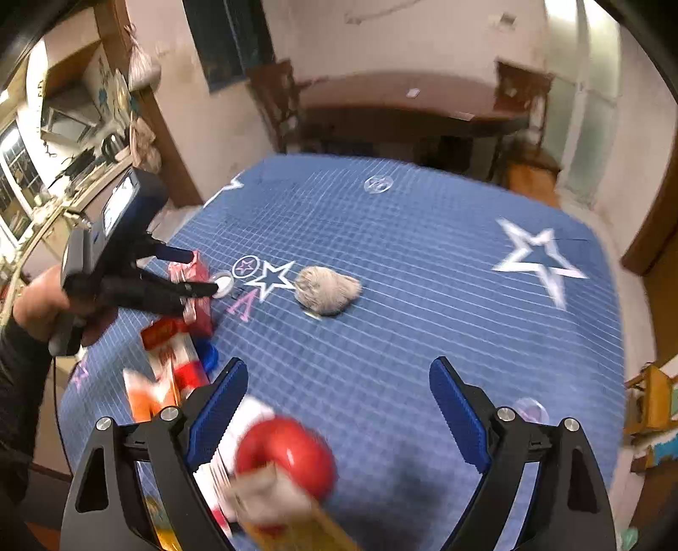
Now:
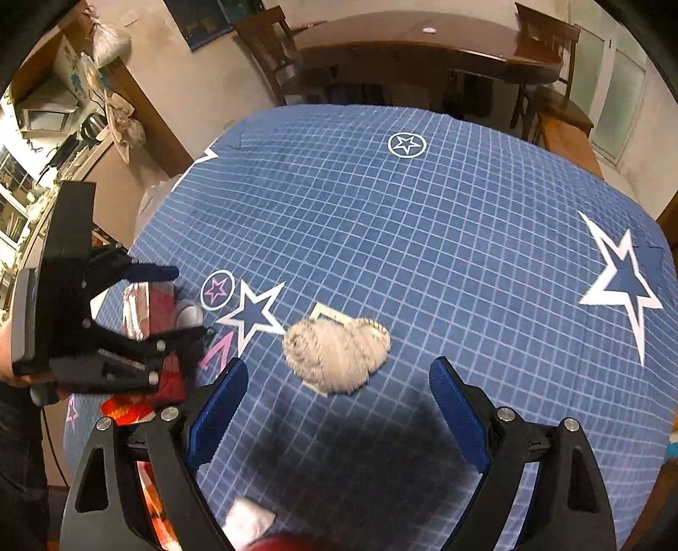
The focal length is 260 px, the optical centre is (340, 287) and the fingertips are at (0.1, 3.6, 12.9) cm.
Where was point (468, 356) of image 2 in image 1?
[414, 298]
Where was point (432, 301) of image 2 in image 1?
[390, 269]
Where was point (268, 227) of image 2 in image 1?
[284, 231]
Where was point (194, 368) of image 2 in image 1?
[223, 314]
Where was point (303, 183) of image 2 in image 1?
[308, 207]
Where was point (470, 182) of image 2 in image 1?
[419, 205]
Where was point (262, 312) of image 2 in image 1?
[279, 277]
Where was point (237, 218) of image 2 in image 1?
[260, 226]
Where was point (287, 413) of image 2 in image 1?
[291, 332]
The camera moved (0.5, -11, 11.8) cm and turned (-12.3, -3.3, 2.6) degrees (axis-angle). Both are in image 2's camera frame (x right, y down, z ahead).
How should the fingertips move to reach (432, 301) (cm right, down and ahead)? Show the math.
Match in image 1: (390, 269)
Lens distortion: small
Without the rotation = (390, 269) rotated by (12.3, 3.3, -2.6) degrees = (406, 208)
Disparity in y = 208 - 301 = -93 px
Pixels from centre = 208 - 287 = -79 px
Depth = (focal length * move down - pixels from centre * move ahead) / disparity = (260 * (-11) - (-79) * 11.8) / (-93) = (-2860 - (-932.2)) / (-93) = -1927.8 / (-93) = 20.7 cm
Right of the camera: about 7.7 cm
Down from the camera: about 1.2 cm
From the fingertips = (right, down, depth) - fingertips = (7.7, 1.2, 20.7) - (0.1, 3.6, 12.9) = (7.6, -2.4, 7.8) cm
Between the fingers? no
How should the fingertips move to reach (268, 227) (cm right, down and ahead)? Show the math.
Match in image 1: (284, 231)
Lens distortion: small
Without the rotation = (284, 231) rotated by (12.3, 3.3, -2.6) degrees = (292, 172)
Disparity in y = 172 - 227 = -55 px
Pixels from centre = 172 - 287 = -115 px
Depth = (focal length * move down - pixels from centre * move ahead) / disparity = (260 * (-11) - (-115) * 11.8) / (-55) = (-2860 - (-1357)) / (-55) = -1503 / (-55) = 27.3 cm
Right of the camera: about -7.8 cm
Down from the camera: about -6.6 cm
From the fingertips = (right, down, depth) - fingertips = (-7.8, -6.6, 27.3) - (0.1, 3.6, 12.9) = (-7.9, -10.2, 14.4) cm
Between the fingers? no
